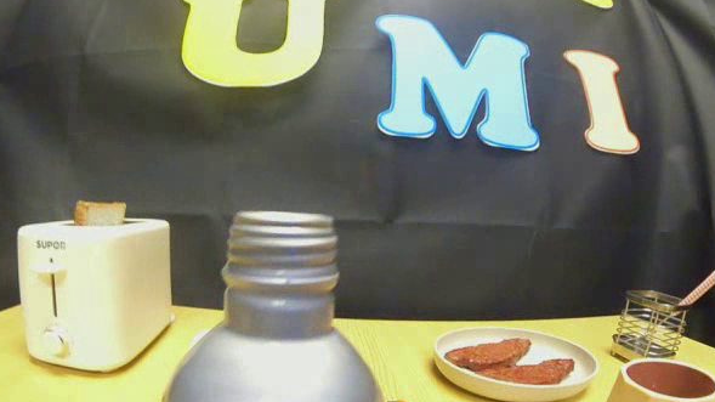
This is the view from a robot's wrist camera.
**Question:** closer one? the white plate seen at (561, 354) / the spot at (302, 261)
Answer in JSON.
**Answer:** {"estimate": "spot at (302, 261)"}

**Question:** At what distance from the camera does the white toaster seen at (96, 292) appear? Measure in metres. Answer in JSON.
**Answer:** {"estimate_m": 0.271}

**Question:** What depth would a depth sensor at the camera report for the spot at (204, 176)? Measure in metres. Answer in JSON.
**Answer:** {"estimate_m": 0.620}

